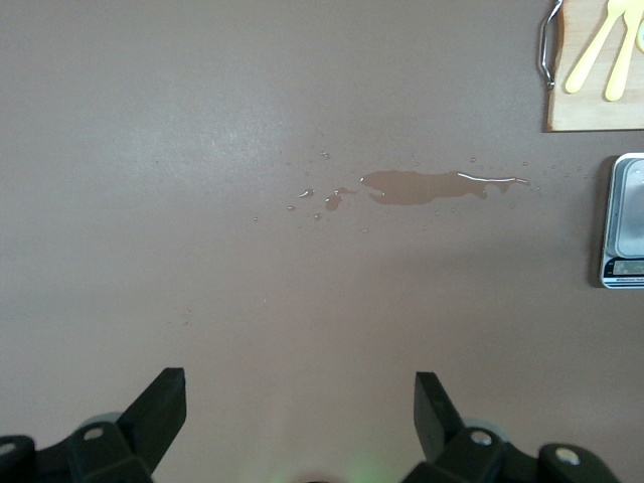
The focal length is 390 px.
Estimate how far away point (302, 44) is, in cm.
55.3
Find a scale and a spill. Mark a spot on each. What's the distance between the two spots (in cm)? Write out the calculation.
Scale: pixel (622, 254), depth ≈ 56.7 cm
Spill: pixel (406, 188), depth ≈ 59.2 cm
Difference across the image ≈ 32.8 cm
Depth difference = 59.2 − 56.7 = 2.5 cm
Total distance = √(difference across the image² + depth difference²) = √(32.8² + 2.5²) = 32.9 cm
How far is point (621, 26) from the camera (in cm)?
52.6
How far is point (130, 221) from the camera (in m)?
0.613
